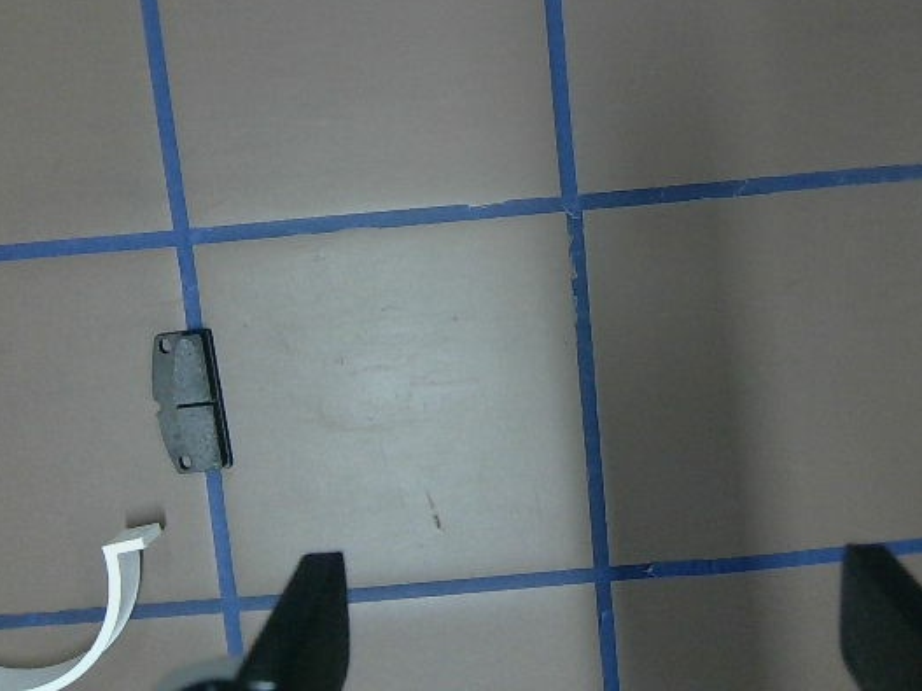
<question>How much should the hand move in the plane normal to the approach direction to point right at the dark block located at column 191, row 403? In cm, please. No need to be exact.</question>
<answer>Left 22 cm, down 6 cm</answer>
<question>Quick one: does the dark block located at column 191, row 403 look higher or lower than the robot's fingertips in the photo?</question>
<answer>Higher</answer>
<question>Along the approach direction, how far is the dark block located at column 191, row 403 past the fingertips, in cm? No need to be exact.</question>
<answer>34 cm</answer>
